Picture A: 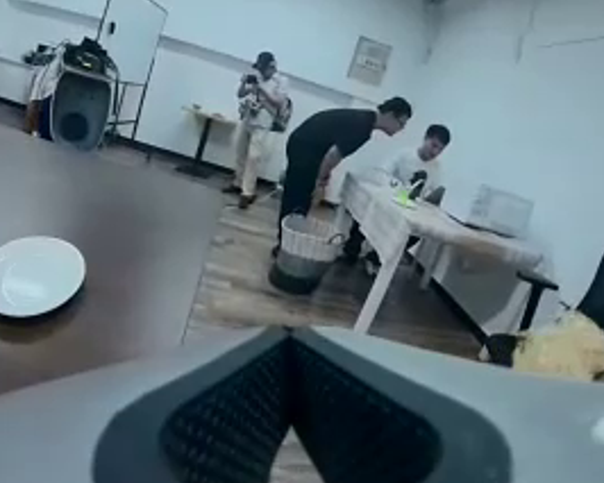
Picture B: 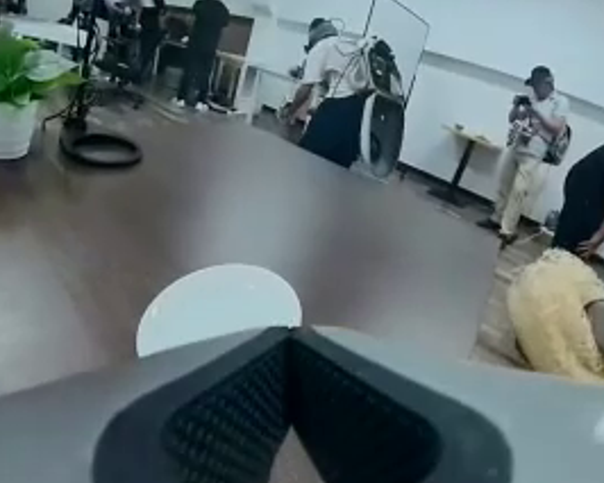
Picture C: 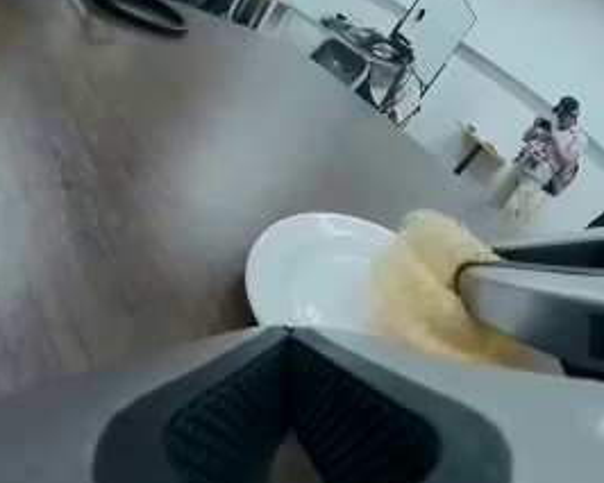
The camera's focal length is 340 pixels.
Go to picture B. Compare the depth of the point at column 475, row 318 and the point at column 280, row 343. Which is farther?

the point at column 475, row 318

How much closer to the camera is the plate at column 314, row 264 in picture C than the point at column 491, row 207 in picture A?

1.6 m

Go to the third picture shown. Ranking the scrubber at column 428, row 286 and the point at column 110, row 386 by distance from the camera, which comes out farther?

the scrubber at column 428, row 286

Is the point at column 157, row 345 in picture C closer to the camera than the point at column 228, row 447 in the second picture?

no

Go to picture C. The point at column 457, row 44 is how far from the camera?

2.9 m

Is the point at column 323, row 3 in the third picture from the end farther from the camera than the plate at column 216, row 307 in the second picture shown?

yes

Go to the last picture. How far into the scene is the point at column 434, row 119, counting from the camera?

3.4 m

